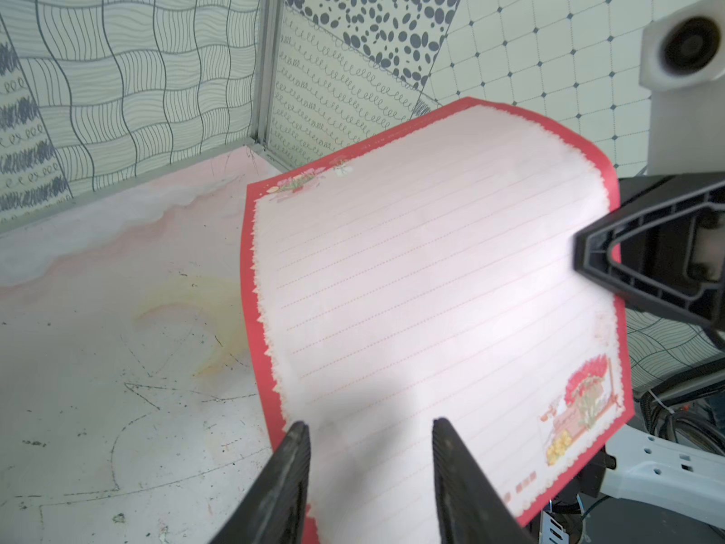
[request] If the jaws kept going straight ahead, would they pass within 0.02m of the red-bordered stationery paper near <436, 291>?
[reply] No
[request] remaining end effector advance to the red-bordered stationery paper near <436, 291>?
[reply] 4.2cm
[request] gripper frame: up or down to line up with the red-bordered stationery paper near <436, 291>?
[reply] Up
